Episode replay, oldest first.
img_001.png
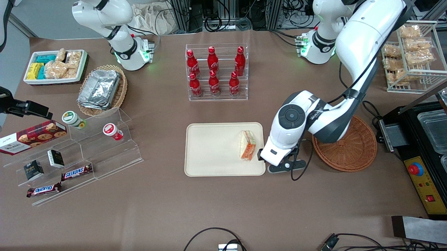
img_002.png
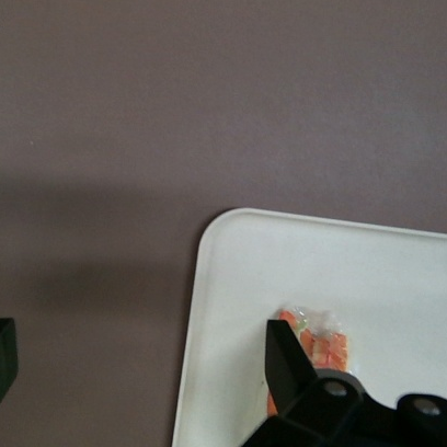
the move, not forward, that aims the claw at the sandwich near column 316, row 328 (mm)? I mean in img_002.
right 117 and down 75
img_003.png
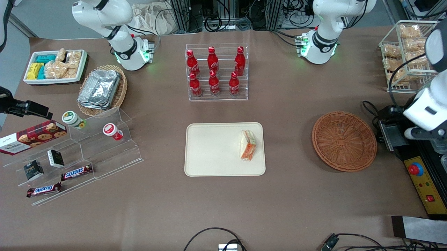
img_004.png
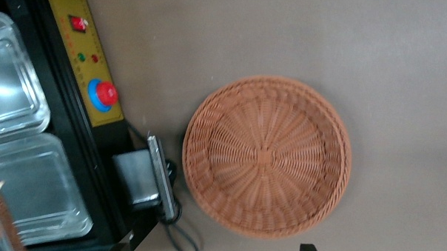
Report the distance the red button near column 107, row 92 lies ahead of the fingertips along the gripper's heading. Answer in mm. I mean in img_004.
351
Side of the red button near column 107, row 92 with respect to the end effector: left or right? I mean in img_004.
left
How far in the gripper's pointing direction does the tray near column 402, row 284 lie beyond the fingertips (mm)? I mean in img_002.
142
